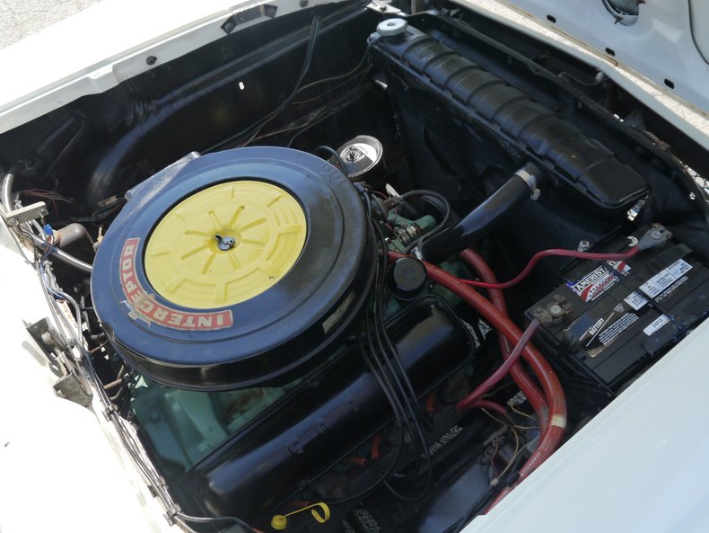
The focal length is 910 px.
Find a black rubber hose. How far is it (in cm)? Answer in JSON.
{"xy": [484, 216], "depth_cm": 147.5}
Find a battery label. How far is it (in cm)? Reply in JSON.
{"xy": [599, 280], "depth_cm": 137.3}
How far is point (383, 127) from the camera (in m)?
2.025
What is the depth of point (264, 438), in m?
1.402
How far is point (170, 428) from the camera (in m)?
1.480
